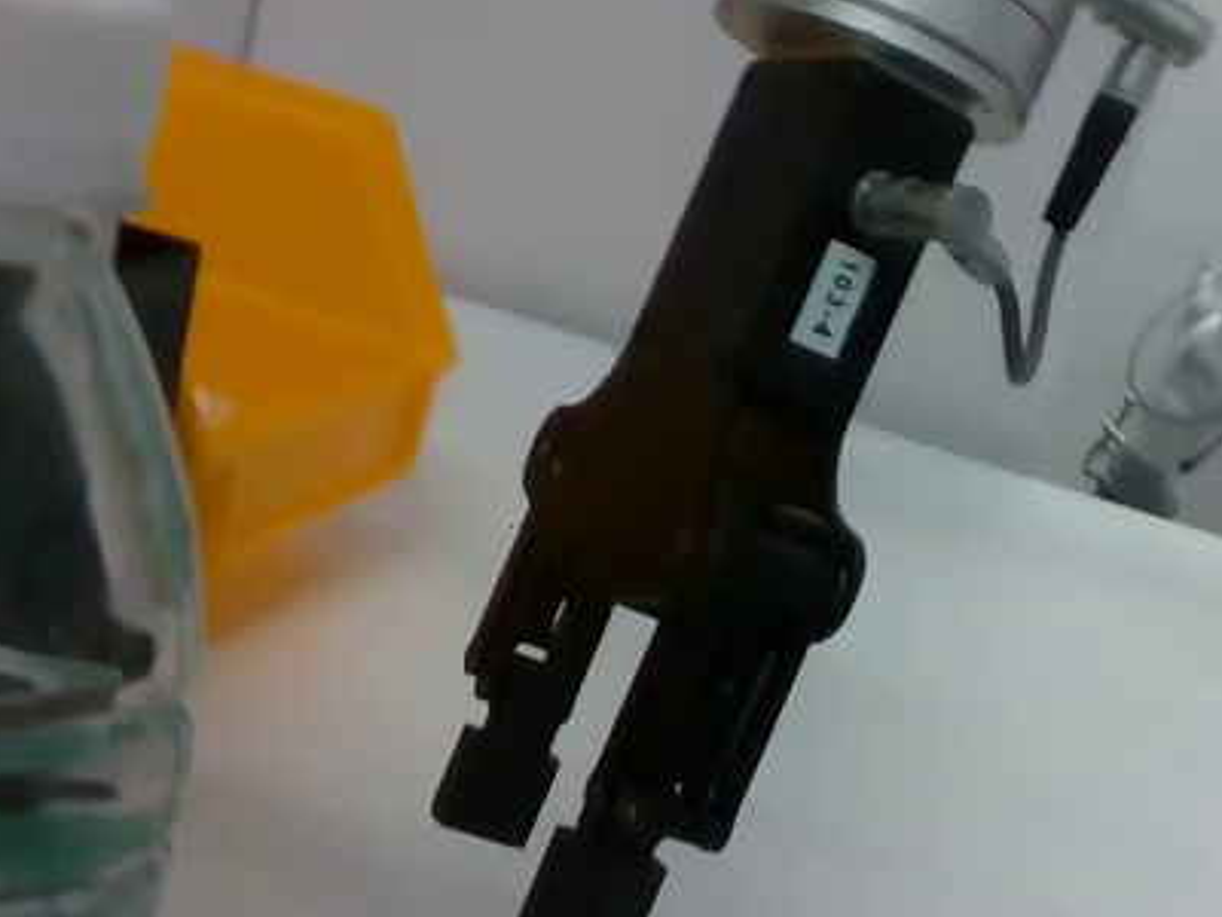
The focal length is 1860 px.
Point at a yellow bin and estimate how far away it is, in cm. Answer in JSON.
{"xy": [319, 349], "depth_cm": 51.9}
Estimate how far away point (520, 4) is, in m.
0.82
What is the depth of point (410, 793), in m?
0.41
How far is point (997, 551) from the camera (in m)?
0.68
